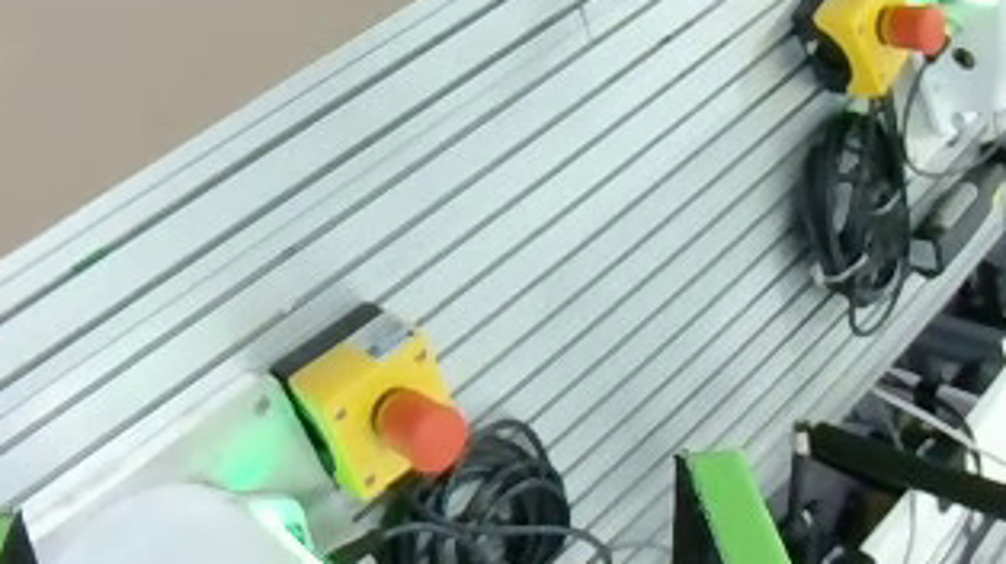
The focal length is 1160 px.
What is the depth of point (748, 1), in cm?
80.9
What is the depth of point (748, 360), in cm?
89.8
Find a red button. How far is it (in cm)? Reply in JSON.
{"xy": [424, 427], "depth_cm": 59.2}
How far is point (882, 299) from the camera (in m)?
0.92
